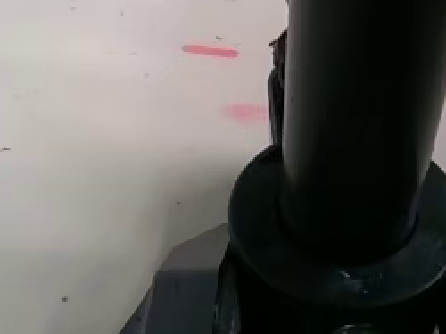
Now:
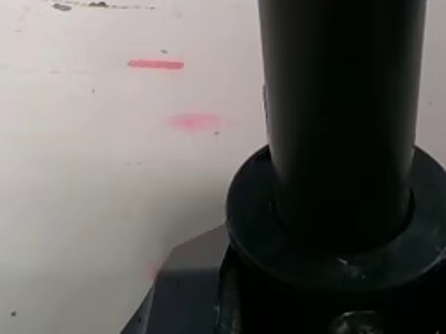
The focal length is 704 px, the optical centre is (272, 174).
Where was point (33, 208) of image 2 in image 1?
[81, 191]
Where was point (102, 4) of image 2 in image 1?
out of view
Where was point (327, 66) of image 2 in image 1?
moved
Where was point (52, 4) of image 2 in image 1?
out of view
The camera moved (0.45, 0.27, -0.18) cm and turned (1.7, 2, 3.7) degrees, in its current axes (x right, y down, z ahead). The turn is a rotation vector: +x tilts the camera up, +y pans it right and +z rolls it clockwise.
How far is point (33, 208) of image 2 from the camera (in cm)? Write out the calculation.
In image 1: (81, 191)
Lens distortion: small
With the camera's turn undone = (81, 191) rotated by (-1.7, -2, -3.7) degrees = (56, 225)
Shift in x = 56 - 33 = 23 px
Pixels from centre = 56 - 272 = -216 px
Depth = (focal length * move right - pixels from centre * move ahead) / shift = (704 * 0.45 - (-216) * (-0.18)) / 23 = (316.8 - 38.88) / 23 = 277.92 / 23 = 12.1 cm
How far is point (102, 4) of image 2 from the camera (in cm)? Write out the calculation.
In image 1: out of view, so can't triangulate
Depth ~ 14.9 cm
